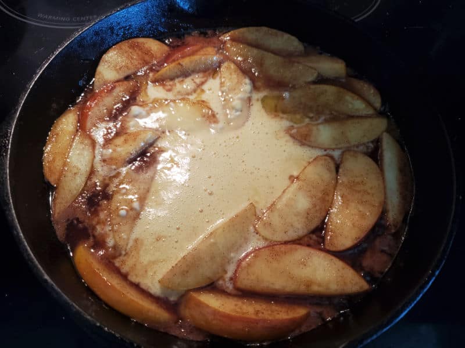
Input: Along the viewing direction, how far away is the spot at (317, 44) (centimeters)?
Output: 42.0 centimeters
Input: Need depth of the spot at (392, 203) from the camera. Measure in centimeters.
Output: 36.4 centimeters
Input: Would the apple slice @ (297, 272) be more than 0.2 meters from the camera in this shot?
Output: Yes
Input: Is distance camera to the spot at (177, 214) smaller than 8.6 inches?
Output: No
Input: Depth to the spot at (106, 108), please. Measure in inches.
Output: 14.9 inches
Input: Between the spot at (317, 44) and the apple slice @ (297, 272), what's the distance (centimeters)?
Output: 17.3 centimeters
